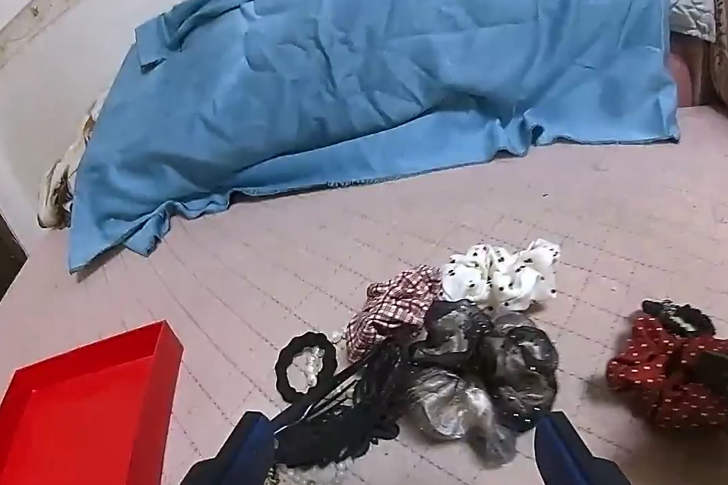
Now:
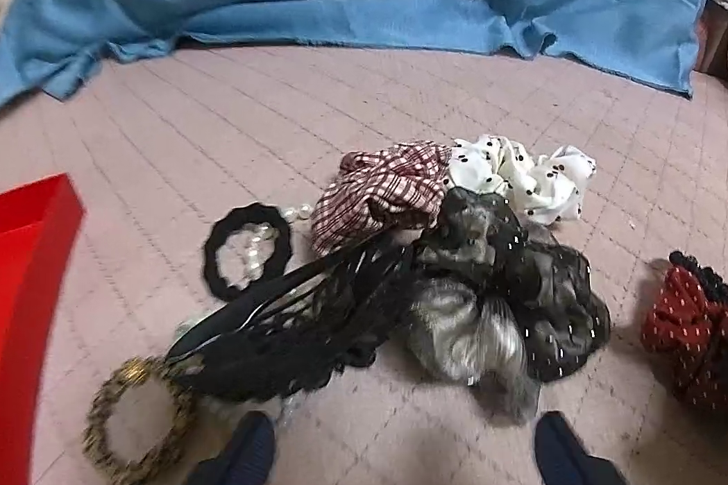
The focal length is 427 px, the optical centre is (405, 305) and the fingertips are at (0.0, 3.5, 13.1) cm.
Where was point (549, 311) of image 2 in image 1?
[506, 378]
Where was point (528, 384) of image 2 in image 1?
[503, 433]
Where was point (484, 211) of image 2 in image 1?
[458, 314]
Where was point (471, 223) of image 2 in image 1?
[447, 325]
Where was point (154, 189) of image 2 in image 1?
[233, 327]
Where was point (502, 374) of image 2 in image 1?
[481, 428]
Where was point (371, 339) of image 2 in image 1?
[391, 416]
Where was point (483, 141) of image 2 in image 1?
[470, 252]
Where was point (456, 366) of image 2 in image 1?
[447, 427]
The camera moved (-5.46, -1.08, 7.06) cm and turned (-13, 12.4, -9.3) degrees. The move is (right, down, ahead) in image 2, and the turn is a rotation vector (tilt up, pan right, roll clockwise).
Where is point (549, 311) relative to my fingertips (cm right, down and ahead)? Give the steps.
Match in image 1: (506, 378)
Lens distortion: small
With the camera's turn undone = (506, 378) rotated by (13, -12.4, 9.3) degrees = (406, 287)
Shift in x = 406 - 549 = -143 px
Pixels from centre = 406 - 405 = 1 px
Depth = (focal length * move right - pixels from centre * move ahead) / shift = (427 * (-5.46) - 1 * 7.06) / (-143) = (-2331.42 - 7.06) / (-143) = -2338.48 / (-143) = 16.4 cm
Right of the camera: about 5.7 cm
Down from the camera: about 0.2 cm
Offset = (right, down, depth) - fingertips = (5.7, 0.2, 16.4) - (0.0, 3.5, 13.1) = (5.7, -3.3, 3.3) cm
Would closing now pinch that exact spot? no
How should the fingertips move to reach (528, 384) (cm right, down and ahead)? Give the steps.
Match in image 1: (503, 433)
Lens distortion: small
With the camera's turn undone = (503, 433) rotated by (13, -12.4, 9.3) degrees = (394, 337)
Shift in x = 394 - 528 = -134 px
Pixels from centre = 394 - 405 = -11 px
Depth = (focal length * move right - pixels from centre * move ahead) / shift = (427 * (-5.46) - (-11) * 7.06) / (-134) = (-2331.42 - (-77.66)) / (-134) = -2253.76 / (-134) = 16.8 cm
Right of the camera: about 5.0 cm
Down from the camera: about 3.3 cm
Offset = (right, down, depth) - fingertips = (5.0, 3.3, 16.8) - (0.0, 3.5, 13.1) = (5.0, -0.2, 3.7) cm
Would closing now pinch that exact spot? no
